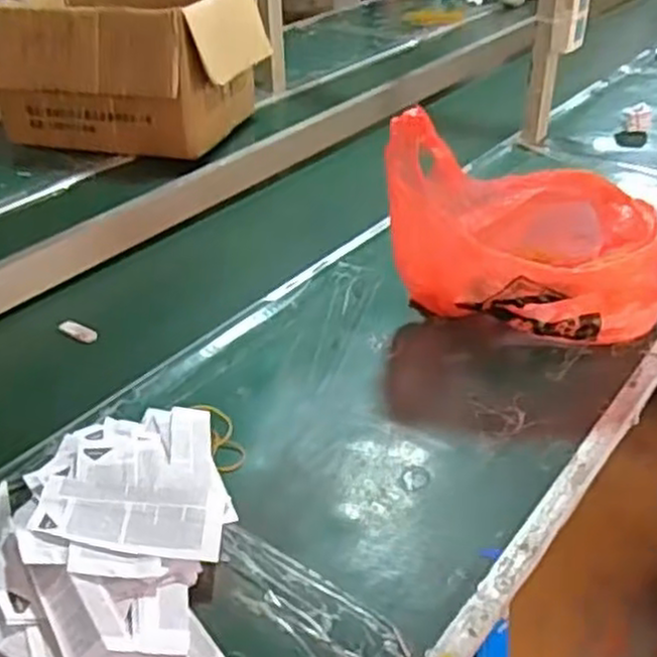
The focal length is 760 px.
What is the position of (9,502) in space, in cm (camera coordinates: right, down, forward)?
(-25.9, 14.1, 59.9)

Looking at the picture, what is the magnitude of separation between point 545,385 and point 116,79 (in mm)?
844

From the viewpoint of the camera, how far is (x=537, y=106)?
48.99 inches

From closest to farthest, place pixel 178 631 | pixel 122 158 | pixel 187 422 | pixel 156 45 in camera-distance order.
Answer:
1. pixel 178 631
2. pixel 187 422
3. pixel 156 45
4. pixel 122 158

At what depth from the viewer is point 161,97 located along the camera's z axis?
119.8cm

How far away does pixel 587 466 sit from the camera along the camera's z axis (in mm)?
666

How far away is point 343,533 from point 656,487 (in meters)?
1.207

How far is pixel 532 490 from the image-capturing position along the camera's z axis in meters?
0.636

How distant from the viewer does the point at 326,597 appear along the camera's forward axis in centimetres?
55.4

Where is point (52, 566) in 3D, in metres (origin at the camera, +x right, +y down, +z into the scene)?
(-0.194, 0.168, 0.521)

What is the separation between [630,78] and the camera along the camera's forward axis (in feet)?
5.060

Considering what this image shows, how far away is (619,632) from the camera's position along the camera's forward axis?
1.316 m

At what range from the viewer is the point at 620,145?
1292 millimetres

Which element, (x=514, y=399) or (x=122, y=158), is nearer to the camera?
(x=514, y=399)

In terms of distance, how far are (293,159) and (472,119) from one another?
0.780 meters

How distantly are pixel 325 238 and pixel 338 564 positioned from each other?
2.209ft

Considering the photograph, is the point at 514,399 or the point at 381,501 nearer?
the point at 381,501

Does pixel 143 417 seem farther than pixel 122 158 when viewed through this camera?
No

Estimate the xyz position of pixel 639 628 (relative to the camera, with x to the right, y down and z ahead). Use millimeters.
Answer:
(530, 514, 1320)

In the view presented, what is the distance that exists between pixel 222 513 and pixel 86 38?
91.3 centimetres

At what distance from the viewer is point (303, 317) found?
2.856 ft

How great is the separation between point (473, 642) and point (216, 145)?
100.4 cm

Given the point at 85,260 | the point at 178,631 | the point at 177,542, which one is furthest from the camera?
the point at 85,260
